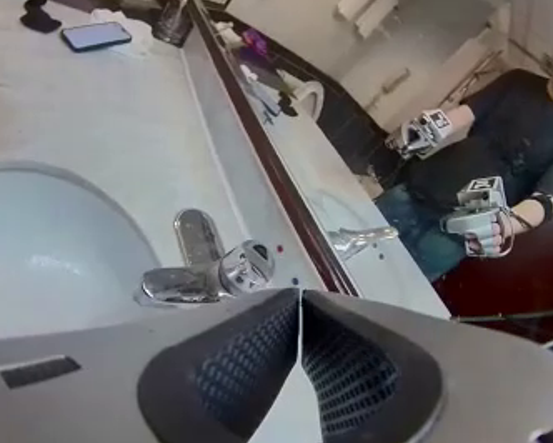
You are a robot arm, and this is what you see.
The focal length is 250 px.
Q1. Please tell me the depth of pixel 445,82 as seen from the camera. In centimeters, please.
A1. It's roughly 139.8 centimeters from the lens.

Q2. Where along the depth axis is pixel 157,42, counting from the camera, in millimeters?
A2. Maybe 611 millimeters.

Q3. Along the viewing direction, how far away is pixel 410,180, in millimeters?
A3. Roughly 856 millimeters from the viewpoint.

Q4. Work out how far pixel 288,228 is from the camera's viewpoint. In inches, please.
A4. Looks like 14.4 inches.

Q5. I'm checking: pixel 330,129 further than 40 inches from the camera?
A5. Yes.

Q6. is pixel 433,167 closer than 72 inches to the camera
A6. Yes.

